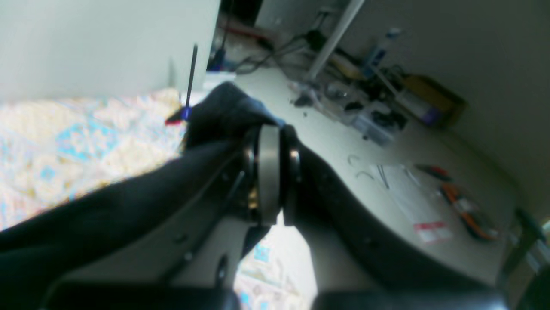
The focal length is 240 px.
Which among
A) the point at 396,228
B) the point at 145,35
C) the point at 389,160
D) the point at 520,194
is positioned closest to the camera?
the point at 145,35

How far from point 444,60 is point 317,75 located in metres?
0.809

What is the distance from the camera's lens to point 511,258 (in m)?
0.766

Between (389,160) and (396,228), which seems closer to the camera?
(396,228)

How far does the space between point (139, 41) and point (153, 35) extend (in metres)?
0.029

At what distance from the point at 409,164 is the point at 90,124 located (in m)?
1.016

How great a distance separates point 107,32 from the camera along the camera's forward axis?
1.403 feet

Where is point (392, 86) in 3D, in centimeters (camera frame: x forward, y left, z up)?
(137.4, -68.1, 40.2)

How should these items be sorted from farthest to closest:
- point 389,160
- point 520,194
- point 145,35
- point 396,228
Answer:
1. point 520,194
2. point 389,160
3. point 396,228
4. point 145,35

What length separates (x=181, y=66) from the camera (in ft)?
1.793

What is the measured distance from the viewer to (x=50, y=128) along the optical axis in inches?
15.96

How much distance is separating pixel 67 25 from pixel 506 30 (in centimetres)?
169.6

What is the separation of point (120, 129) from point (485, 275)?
98.0 centimetres

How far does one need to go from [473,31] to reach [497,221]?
3.155 feet

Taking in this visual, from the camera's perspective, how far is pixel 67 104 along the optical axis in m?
0.453

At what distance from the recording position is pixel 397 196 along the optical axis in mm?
730

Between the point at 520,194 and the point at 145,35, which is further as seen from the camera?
the point at 520,194

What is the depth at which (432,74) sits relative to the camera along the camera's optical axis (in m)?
1.357

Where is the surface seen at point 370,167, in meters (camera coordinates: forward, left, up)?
(0.791, -0.317, -0.040)

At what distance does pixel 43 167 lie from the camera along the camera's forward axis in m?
0.356

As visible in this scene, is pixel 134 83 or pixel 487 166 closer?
pixel 134 83

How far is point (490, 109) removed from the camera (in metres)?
1.232

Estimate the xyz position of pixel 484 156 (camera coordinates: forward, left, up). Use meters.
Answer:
(1.282, -1.150, -0.009)
